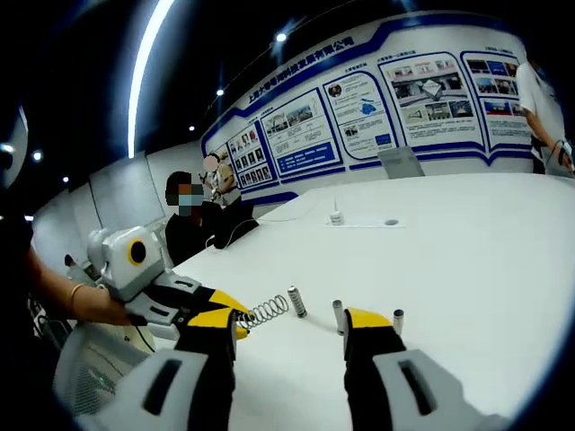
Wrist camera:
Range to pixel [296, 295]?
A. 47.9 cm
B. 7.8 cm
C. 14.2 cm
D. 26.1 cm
D. 26.1 cm

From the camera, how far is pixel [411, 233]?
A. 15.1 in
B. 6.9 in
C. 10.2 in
A. 15.1 in

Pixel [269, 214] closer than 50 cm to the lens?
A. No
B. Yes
A. No

